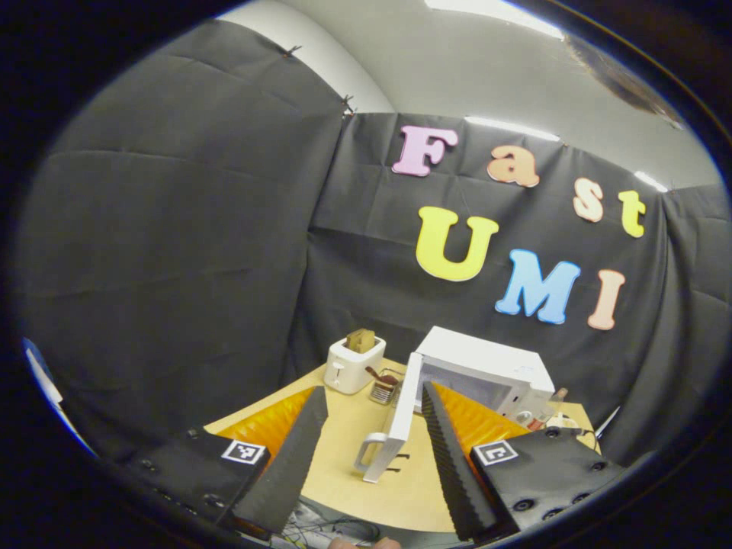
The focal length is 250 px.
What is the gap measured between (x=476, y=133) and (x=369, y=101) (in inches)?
69.23

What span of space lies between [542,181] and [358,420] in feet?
4.42

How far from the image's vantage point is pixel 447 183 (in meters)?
1.00

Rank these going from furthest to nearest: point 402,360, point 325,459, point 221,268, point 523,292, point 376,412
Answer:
point 402,360
point 523,292
point 221,268
point 376,412
point 325,459

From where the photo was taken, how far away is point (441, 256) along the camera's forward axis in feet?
3.29

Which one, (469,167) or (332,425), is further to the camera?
(469,167)

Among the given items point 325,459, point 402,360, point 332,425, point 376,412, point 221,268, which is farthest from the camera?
point 402,360

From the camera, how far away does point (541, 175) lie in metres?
0.85

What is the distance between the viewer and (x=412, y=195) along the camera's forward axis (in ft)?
3.42

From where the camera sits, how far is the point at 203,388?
0.70 meters

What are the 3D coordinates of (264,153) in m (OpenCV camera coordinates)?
(-0.404, -0.543, 0.795)

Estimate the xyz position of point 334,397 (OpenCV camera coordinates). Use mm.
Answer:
(-106, 447, 687)

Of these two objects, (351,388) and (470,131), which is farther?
(470,131)

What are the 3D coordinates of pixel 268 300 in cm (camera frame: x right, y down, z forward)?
(-42.0, 12.5, 97.8)

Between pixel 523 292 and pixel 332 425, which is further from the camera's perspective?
pixel 523 292

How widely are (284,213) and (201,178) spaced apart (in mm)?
417

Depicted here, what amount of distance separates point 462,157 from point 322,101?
789 mm

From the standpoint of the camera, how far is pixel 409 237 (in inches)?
41.01

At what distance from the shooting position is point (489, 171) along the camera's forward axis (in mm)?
940

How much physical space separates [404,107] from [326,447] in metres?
3.74

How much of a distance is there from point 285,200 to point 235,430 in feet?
3.36

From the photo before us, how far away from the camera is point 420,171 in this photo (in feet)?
3.41

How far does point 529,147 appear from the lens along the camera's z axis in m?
0.86
